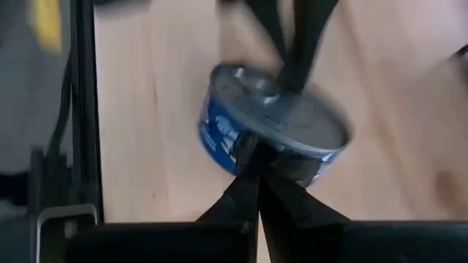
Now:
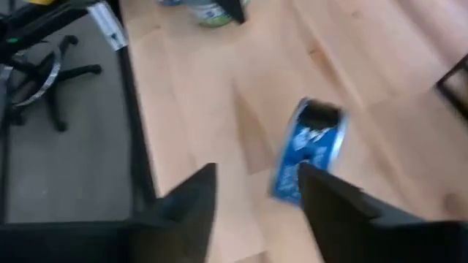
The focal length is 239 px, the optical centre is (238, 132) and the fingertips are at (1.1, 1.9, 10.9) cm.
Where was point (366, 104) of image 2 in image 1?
[376, 60]
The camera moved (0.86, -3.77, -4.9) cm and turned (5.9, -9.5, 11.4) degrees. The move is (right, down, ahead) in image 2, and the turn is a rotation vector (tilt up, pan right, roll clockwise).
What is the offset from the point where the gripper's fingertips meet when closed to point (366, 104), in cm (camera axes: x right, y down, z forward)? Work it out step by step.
Match in image 1: (376, 60)
Lens distortion: small
Without the rotation = (376, 60) rotated by (-5.9, 9.5, -11.4) degrees = (412, 48)
Shift in y = 48 − 104 = -56 px
Pixels from centre = 48 − 132 = -84 px
Depth = (focal length × move down − pixels from centre × move ahead) ÷ shift = (239 × (-3.77) − (-84) × (-4.9)) ÷ (-56) = (-901.03 − 411.6) ÷ (-56) = -1312.63 ÷ (-56) = 23.4 cm
Right of the camera ≈ 12.7 cm
Down from the camera ≈ -2.7 cm
From the fingertips = (right, down, depth) − fingertips = (12.7, -2.7, 23.4) − (1.1, 1.9, 10.9) = (11.6, -4.6, 12.5) cm
Between the fingers? no
